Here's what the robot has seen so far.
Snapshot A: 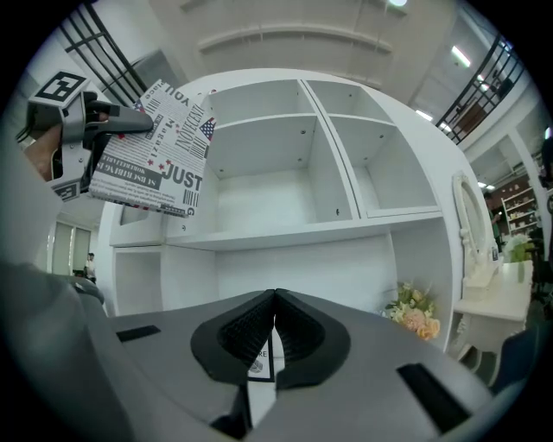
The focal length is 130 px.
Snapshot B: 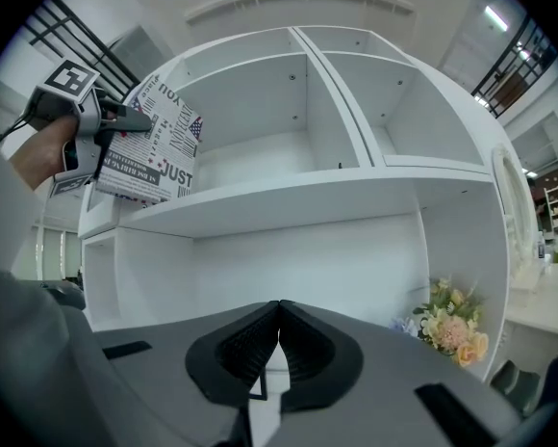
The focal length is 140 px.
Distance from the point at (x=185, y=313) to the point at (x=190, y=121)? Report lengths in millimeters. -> 479
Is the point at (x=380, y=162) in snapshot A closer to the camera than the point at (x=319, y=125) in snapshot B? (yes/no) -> No.
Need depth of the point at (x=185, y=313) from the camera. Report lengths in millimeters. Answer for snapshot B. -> 305
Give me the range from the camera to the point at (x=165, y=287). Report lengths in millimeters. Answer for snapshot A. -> 211
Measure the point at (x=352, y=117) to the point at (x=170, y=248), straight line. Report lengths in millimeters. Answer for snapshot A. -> 598
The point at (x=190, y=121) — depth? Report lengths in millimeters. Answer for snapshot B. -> 277
